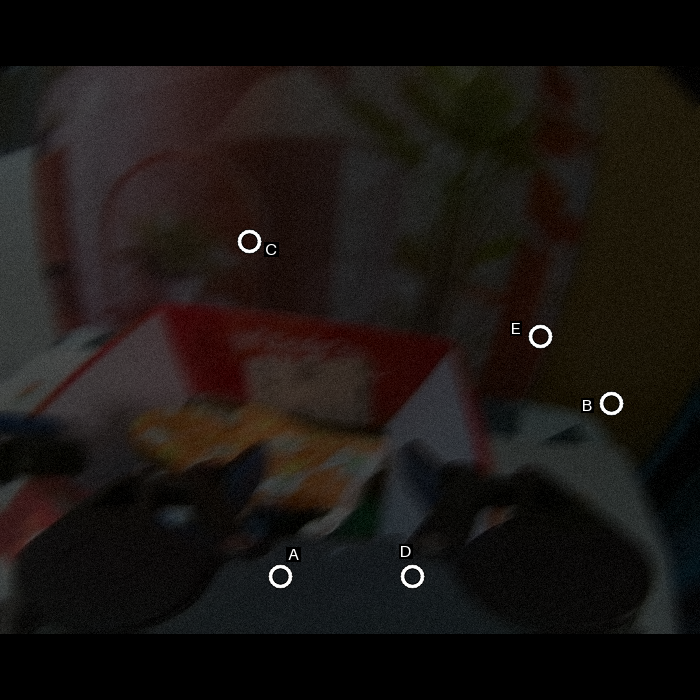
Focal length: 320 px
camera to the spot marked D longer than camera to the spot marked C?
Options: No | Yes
No
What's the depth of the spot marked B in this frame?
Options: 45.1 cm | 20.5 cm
45.1 cm
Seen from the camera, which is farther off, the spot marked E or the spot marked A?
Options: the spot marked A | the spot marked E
the spot marked E
